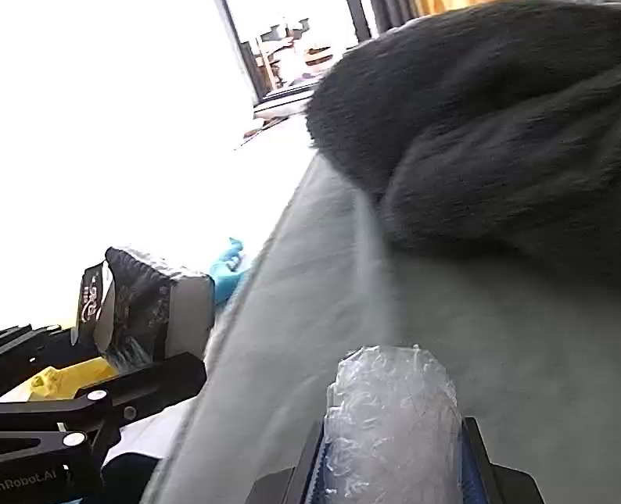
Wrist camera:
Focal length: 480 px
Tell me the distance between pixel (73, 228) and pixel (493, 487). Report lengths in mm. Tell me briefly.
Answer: approx 1377mm
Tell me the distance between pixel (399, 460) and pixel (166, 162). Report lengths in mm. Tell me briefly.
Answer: approx 1726mm
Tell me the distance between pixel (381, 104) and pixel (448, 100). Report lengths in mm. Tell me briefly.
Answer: approx 49mm
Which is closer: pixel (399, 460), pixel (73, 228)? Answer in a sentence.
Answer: Pixel (399, 460) is closer.
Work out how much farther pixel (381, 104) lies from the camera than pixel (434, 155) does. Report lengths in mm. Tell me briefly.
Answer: Roughly 44mm.
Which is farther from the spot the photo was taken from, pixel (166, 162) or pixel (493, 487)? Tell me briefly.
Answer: Looks like pixel (166, 162).
